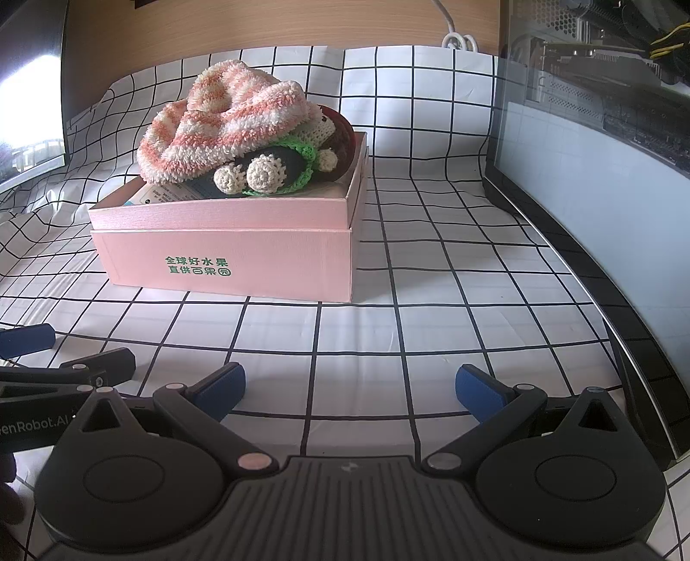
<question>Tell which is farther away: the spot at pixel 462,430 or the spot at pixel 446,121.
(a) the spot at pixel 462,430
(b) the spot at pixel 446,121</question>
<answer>(b) the spot at pixel 446,121</answer>
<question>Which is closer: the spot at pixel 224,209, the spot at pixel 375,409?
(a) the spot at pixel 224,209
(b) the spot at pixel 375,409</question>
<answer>(b) the spot at pixel 375,409</answer>
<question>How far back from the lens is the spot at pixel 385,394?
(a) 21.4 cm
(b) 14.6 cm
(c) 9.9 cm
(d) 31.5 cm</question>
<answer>(b) 14.6 cm</answer>
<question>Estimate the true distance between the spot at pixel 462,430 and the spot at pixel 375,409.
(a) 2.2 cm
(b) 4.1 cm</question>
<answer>(b) 4.1 cm</answer>
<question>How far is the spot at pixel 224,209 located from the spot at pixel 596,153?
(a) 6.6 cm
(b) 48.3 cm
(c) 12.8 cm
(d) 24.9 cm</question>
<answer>(d) 24.9 cm</answer>
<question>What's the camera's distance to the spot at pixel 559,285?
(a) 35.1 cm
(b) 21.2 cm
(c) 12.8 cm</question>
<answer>(b) 21.2 cm</answer>
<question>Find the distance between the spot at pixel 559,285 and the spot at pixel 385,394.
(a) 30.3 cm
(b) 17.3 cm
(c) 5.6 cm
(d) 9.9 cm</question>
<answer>(b) 17.3 cm</answer>
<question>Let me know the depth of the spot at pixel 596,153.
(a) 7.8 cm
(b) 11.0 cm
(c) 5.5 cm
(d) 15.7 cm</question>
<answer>(d) 15.7 cm</answer>
